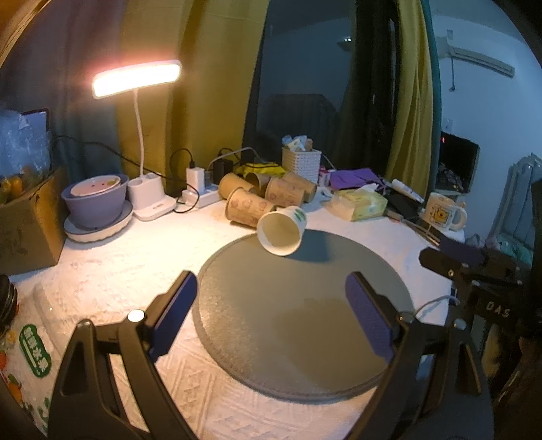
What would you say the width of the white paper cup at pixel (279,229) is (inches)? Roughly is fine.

Approximately 3 in.

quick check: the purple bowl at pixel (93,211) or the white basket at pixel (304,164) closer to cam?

The purple bowl, by the look of it.

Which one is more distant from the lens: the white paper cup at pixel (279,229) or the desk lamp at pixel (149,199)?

The more distant is the desk lamp.

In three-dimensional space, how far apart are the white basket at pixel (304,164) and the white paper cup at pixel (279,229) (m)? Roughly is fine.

approx 0.34 m

